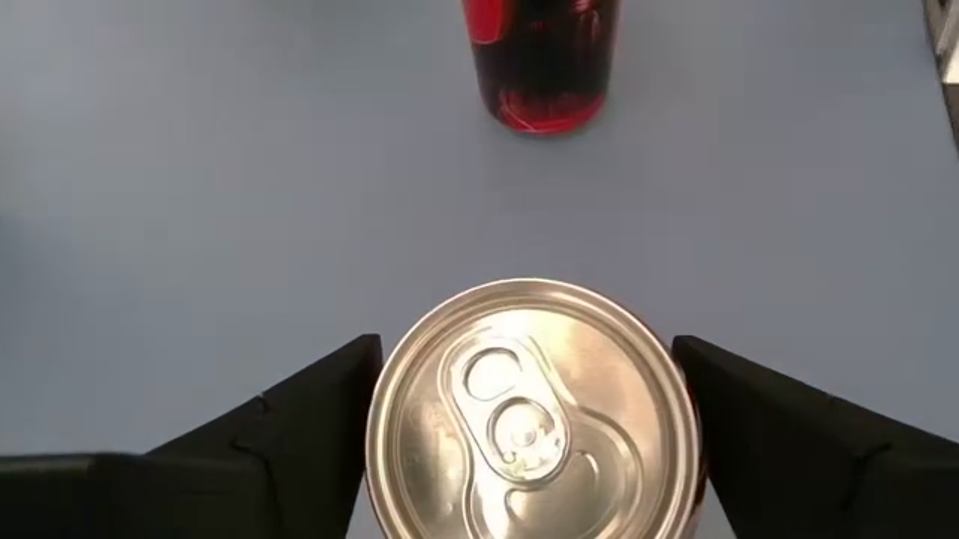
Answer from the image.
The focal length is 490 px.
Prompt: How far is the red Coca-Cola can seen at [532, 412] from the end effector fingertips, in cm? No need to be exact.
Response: Something like 3 cm.

